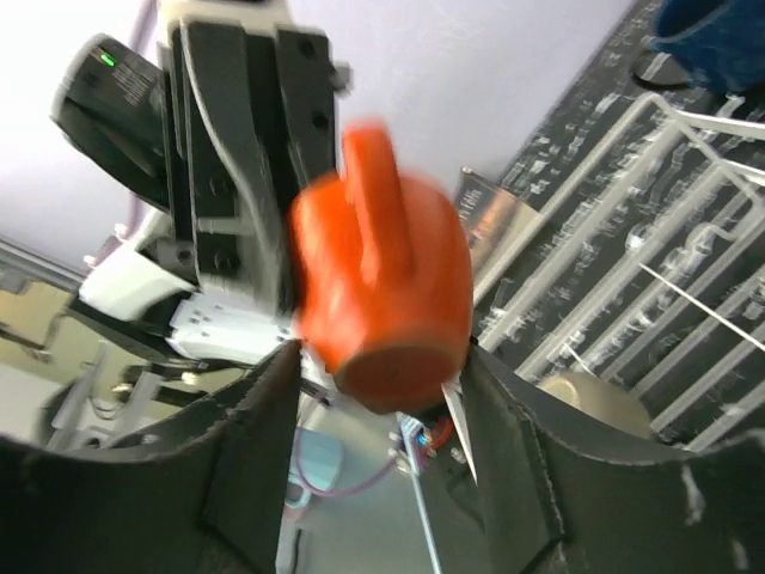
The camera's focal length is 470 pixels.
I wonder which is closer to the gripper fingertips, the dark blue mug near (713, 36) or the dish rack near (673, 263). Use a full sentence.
For the dark blue mug near (713, 36) versus the dish rack near (673, 263), the item nearer the tool tip is the dish rack.

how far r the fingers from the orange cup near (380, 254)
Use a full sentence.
The gap from the gripper tips to the orange cup near (380, 254) is around 1.8 inches.

